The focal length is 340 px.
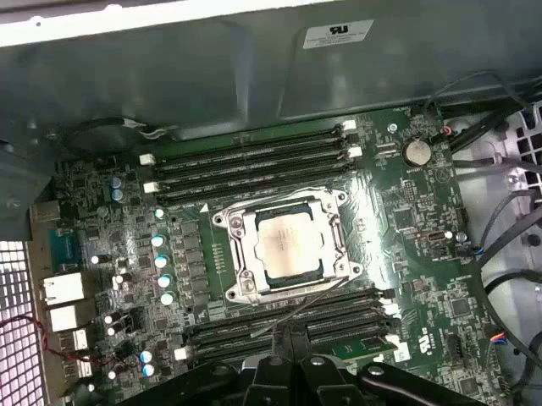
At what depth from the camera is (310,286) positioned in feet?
0.830

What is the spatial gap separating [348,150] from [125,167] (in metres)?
0.169

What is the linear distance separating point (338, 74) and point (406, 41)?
3.9cm

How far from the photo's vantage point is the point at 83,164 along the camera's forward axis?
0.252 m

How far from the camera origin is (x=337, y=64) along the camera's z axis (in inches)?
7.39

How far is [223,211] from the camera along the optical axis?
0.838 feet

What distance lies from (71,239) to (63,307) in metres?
0.050

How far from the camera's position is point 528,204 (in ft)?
0.910

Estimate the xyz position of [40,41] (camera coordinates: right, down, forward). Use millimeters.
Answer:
(-83, -60, 120)

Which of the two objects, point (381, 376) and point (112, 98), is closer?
point (381, 376)

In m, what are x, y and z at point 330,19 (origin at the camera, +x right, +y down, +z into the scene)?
(0.026, -0.080, 0.142)

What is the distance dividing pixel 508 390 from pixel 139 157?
33.6 centimetres

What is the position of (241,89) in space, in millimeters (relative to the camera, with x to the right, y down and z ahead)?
(-16, -67, 192)

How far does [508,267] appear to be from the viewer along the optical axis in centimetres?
27.8

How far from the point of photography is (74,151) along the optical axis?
0.218m

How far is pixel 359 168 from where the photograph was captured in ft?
0.876

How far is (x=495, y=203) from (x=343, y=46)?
211 mm

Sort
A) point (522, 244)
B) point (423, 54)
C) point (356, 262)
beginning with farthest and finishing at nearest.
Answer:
point (522, 244) → point (356, 262) → point (423, 54)

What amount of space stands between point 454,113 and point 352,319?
196 millimetres

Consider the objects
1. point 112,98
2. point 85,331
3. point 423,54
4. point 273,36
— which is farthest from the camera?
point 85,331

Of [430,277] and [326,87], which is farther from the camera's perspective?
[430,277]

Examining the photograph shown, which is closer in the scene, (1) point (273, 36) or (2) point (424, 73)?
(1) point (273, 36)

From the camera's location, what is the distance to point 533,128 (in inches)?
10.31
